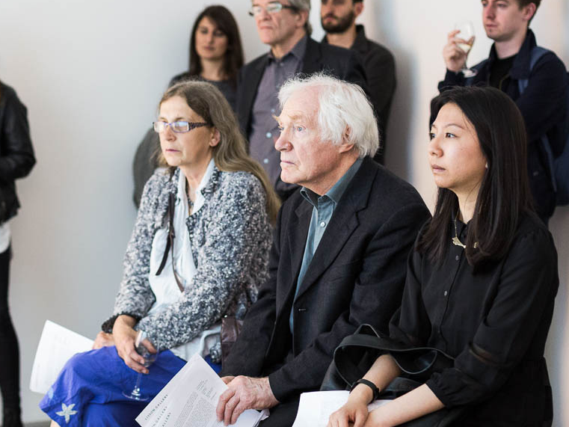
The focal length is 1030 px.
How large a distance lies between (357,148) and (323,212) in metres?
0.19

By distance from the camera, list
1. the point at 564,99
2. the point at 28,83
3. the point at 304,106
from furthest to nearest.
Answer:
the point at 28,83, the point at 564,99, the point at 304,106

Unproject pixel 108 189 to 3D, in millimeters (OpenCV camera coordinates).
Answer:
(-866, -118, 5031)

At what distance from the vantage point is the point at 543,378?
225 cm

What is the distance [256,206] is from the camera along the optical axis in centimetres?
302

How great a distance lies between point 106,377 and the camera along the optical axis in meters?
2.81

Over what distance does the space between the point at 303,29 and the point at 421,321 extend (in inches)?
95.3

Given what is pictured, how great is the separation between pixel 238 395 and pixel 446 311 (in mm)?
582

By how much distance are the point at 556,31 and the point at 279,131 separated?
1.16 m

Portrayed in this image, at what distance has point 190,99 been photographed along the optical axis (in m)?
3.08

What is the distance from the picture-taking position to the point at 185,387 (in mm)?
2523

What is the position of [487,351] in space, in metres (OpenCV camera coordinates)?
(0.41, 0.28, 2.13)

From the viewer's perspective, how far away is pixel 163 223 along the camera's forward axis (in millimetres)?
3133

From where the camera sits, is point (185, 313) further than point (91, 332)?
No

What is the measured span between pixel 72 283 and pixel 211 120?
6.95 ft

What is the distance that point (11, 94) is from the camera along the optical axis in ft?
14.7

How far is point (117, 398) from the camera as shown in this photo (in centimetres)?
280

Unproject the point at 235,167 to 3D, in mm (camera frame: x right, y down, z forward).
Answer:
(-148, -139, 3088)

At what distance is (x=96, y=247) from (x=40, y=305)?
393mm

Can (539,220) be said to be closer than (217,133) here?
Yes

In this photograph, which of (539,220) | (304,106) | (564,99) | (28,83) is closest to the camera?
(539,220)

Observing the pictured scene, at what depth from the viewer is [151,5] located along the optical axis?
200 inches

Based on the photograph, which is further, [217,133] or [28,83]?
[28,83]
